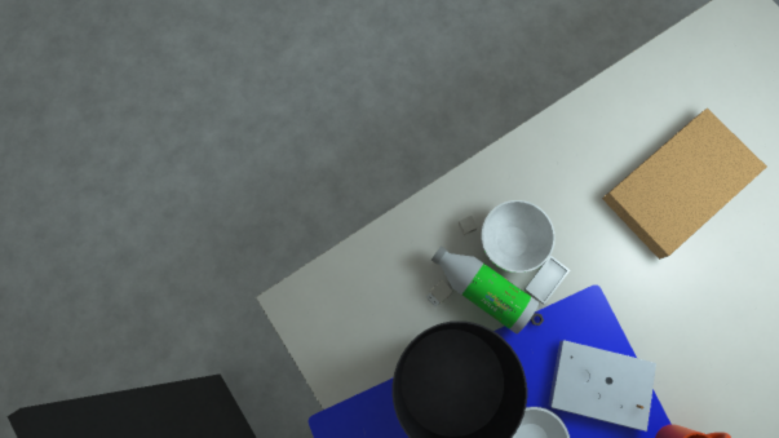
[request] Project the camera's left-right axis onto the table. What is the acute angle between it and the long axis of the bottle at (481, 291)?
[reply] ~36°
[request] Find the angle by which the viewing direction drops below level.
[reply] ~78°
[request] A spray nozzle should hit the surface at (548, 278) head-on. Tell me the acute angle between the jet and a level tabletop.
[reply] ~90°
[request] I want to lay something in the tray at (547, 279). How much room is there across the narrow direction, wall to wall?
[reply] ~35 millimetres
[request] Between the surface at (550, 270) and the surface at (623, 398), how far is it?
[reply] ~234 millimetres
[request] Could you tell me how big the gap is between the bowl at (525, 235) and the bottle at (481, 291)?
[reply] ~9 millimetres
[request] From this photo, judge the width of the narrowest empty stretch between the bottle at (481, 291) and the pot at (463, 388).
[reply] ~34 millimetres
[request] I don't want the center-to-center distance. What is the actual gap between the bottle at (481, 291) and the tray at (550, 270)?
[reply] ~15 millimetres
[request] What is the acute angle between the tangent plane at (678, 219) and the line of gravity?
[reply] ~90°
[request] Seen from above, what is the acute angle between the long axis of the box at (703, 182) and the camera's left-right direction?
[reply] ~39°
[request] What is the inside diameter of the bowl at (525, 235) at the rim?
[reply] ~116 millimetres
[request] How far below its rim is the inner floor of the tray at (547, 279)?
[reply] ~8 millimetres
